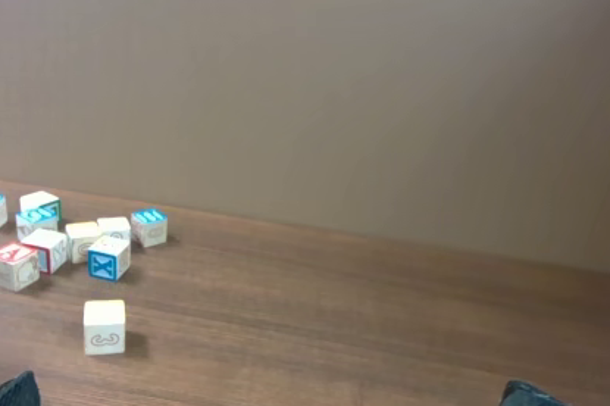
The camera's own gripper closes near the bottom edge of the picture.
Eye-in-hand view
To line the gripper up with the tree cube @ (13,259), it needs to move 228 millimeters left.
Comparing the baseball cube @ (46,241) with the white picture cube @ (105,312), the fingertips are nearer to the white picture cube.
Ignoring sideways offset, the tree cube @ (13,259) is ahead of the fingertips along the gripper's axis by 297 millimeters.
